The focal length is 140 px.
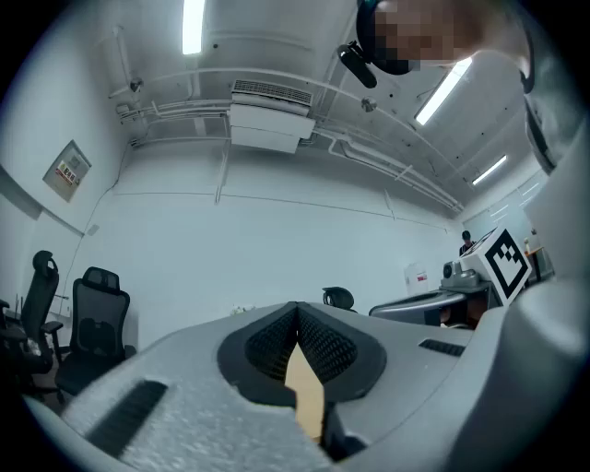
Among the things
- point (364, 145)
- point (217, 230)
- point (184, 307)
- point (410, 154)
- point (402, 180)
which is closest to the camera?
point (184, 307)

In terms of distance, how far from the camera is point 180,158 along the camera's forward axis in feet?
4.931

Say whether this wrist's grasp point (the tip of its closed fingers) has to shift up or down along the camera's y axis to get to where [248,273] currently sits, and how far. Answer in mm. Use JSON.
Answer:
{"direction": "down", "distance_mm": 314}

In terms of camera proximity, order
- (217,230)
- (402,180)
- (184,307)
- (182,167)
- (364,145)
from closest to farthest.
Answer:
(184,307) < (217,230) < (182,167) < (364,145) < (402,180)

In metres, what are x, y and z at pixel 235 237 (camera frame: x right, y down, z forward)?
(-0.564, 0.045, 1.299)

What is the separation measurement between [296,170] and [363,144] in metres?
1.124

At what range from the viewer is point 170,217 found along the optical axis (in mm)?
1191

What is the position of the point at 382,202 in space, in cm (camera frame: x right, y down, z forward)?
(149.6, -51.5, 209.2)

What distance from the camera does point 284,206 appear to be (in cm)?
157.8

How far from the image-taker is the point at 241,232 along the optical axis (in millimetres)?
1336

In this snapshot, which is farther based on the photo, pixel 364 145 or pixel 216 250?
pixel 364 145

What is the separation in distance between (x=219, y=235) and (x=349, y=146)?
1.911 meters

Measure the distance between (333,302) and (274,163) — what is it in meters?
1.832

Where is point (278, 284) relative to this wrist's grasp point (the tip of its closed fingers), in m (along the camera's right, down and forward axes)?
(-0.141, 0.419, 1.114)

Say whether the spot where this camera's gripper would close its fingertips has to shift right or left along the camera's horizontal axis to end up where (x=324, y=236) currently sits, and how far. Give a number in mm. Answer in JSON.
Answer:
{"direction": "right", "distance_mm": 337}

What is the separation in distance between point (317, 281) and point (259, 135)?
1821mm

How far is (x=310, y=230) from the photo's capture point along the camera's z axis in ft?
5.033

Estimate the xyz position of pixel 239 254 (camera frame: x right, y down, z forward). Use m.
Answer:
(-0.505, 0.207, 1.242)

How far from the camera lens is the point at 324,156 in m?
2.198

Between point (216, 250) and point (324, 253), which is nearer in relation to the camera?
point (216, 250)

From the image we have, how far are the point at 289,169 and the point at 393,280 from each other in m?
2.062

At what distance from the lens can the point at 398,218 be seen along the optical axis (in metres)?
2.061

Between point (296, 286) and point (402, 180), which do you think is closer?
point (296, 286)

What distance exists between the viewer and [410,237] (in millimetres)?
1965

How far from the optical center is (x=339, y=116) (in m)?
1.821

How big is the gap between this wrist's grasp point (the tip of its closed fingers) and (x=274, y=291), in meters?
1.194

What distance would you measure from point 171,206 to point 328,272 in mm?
1854
